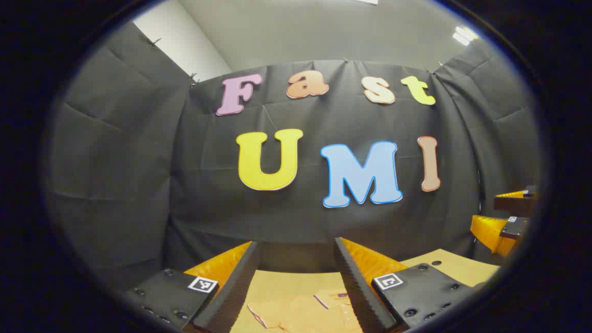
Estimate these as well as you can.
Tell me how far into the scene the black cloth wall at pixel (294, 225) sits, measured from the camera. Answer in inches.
Around 27.9 inches
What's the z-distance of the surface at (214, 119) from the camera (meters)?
Around 0.920 meters
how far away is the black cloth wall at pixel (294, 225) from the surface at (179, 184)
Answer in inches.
Around 30.2 inches
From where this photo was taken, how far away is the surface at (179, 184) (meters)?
Around 0.844 meters
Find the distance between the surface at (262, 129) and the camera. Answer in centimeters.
Around 85.8 centimeters
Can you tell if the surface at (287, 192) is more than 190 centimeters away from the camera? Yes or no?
No
